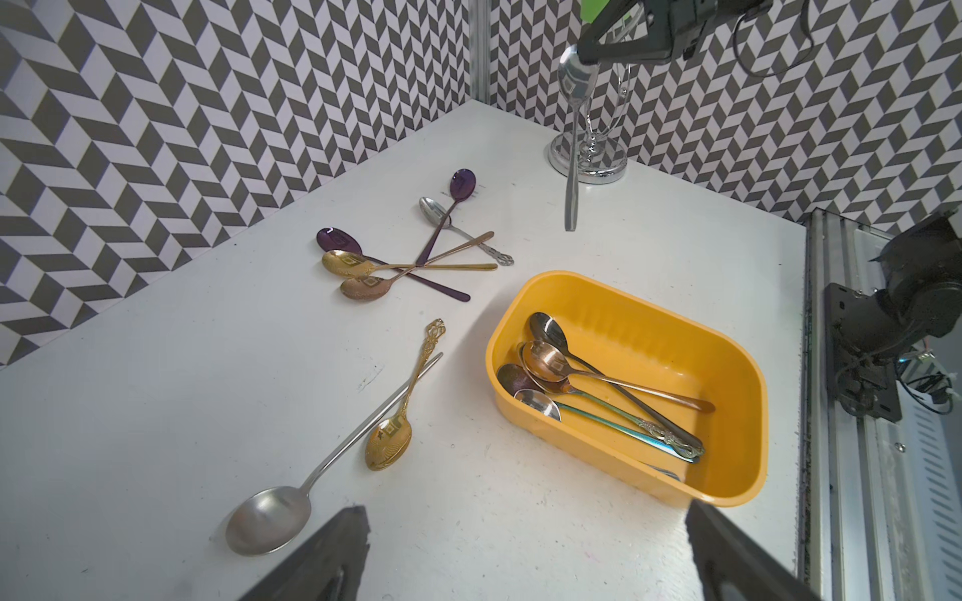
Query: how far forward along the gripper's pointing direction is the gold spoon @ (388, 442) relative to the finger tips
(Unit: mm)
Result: 156 millimetres
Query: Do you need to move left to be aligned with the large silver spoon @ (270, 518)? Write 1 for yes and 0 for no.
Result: 1
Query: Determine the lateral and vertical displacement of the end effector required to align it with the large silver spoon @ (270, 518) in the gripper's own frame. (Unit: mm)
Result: Left: 190 millimetres, down: 167 millimetres
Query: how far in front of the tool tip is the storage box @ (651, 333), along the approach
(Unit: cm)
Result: 25.6 centimetres
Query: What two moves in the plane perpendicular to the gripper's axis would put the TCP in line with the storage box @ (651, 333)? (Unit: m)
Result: Right: 0.157 metres, down: 0.088 metres
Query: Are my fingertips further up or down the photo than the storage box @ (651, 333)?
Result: Down
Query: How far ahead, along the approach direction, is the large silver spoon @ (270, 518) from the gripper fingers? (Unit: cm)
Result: 11.1 centimetres
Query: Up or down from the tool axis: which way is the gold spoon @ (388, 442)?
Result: Down
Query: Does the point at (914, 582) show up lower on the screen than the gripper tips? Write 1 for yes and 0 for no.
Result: 1
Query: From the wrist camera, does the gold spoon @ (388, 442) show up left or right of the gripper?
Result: Left
